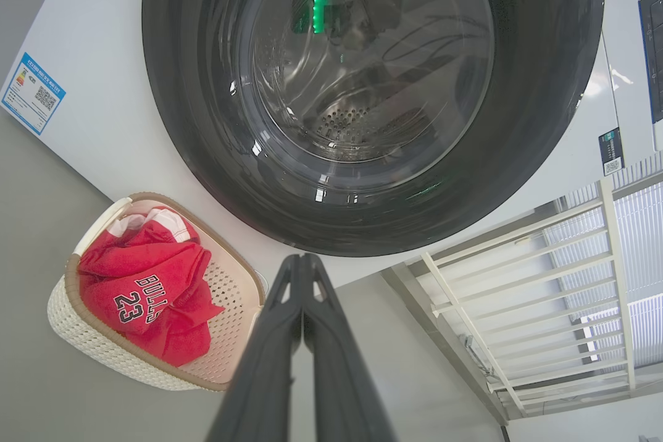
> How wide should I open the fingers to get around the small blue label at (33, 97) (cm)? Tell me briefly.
Probably around 7.3 centimeters.
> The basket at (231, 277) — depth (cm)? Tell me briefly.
56.4 centimeters.
